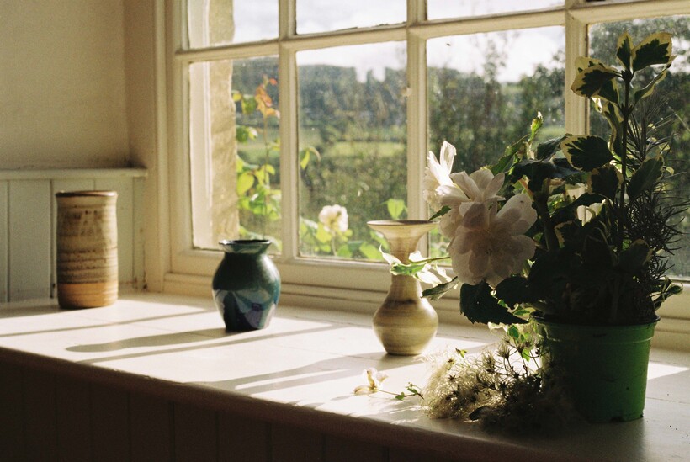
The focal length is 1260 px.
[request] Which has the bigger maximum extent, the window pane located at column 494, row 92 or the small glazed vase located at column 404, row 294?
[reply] window pane
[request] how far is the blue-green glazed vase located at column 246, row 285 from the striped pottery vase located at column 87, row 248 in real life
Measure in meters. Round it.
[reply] 0.3
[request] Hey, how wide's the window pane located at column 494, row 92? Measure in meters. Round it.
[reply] 0.2
